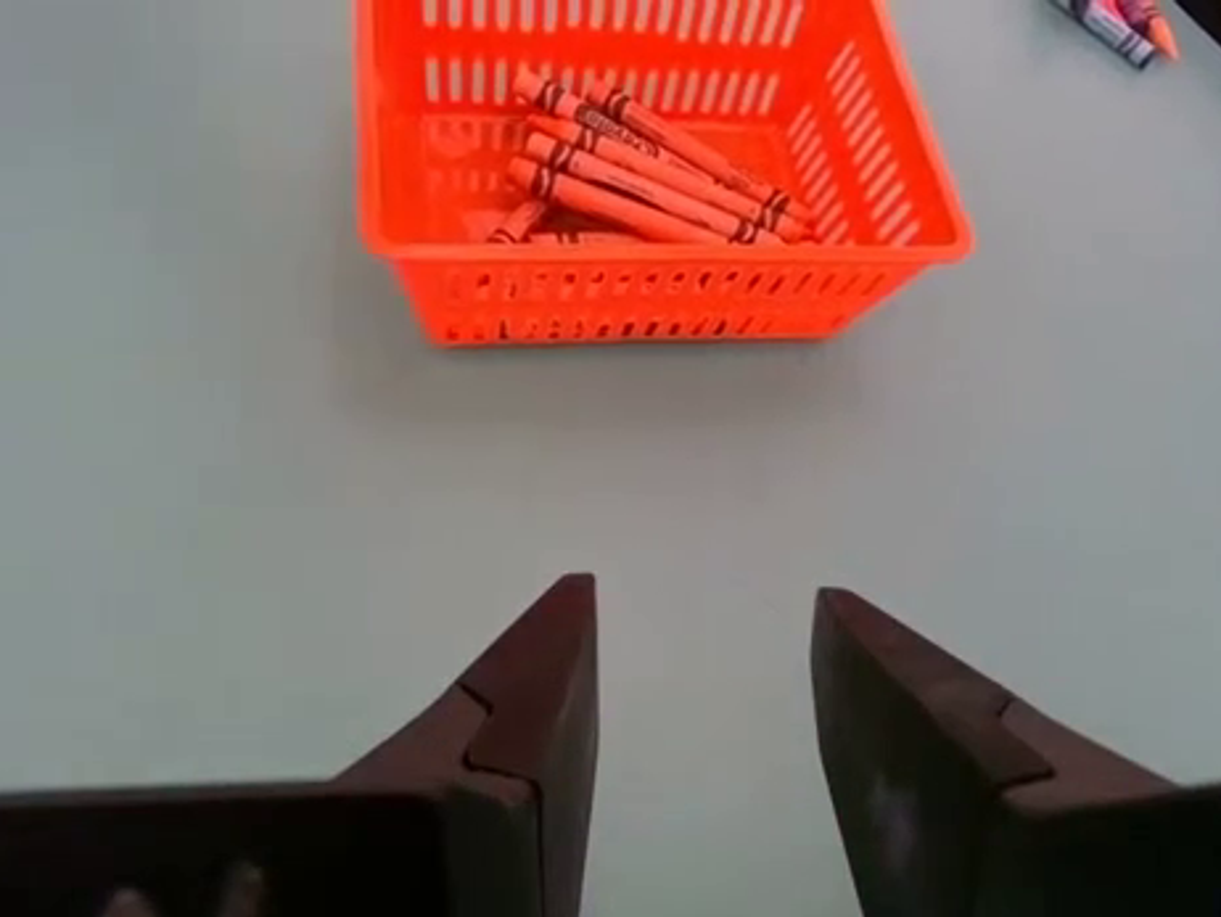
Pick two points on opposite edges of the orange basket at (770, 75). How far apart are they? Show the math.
Actual span ≈ 14.8 cm
Edge pixels: (360, 173), (947, 173)
Apparent span = 947 - 360 = 587 px
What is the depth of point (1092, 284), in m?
0.30
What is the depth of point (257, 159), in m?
0.26
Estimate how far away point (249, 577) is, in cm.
20.4
